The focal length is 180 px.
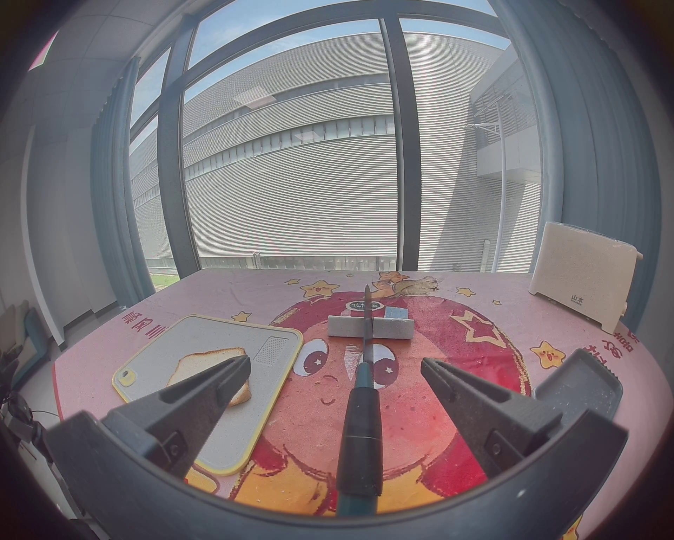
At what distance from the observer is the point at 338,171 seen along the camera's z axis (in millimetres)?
777

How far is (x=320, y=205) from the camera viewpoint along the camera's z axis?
852 mm

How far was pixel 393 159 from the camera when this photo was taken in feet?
2.296

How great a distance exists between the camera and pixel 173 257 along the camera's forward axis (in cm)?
106.0

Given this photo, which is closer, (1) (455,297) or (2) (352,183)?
(1) (455,297)

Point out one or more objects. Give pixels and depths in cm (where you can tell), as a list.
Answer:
- knife [362, 422]
- small block [344, 327]: 24.4 cm

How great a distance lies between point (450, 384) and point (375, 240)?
0.815 meters

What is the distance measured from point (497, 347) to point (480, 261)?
2.464 ft

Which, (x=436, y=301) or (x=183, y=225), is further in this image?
(x=183, y=225)

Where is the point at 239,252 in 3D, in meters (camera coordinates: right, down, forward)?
(-0.615, -0.115, 1.080)

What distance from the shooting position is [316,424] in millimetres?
134

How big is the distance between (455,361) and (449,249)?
72.3cm

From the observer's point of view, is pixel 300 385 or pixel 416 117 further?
pixel 416 117

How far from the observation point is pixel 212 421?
5.5 cm

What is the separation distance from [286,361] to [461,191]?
2.881 feet

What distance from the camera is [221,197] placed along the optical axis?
96.8 centimetres

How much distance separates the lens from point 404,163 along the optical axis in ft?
1.871

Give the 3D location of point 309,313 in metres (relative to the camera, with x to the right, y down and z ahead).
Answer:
(-0.046, 0.075, 0.307)
